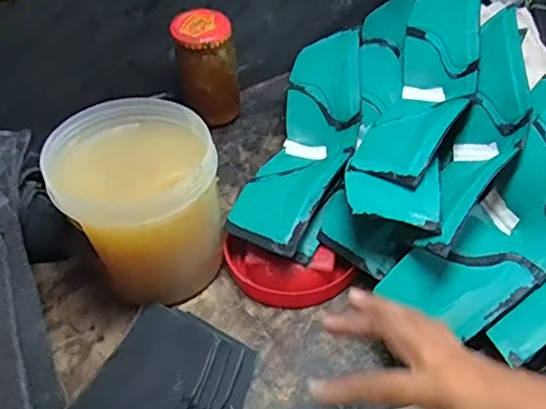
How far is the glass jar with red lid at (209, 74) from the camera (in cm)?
60.7
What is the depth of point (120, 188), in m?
0.401
